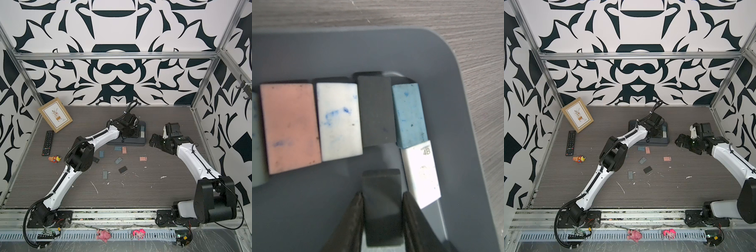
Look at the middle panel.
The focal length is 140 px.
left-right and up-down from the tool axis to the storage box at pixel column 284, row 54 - Left: 4.8 centimeters / up: 8.4 centimeters.
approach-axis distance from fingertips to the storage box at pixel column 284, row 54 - 1.4 centimeters.
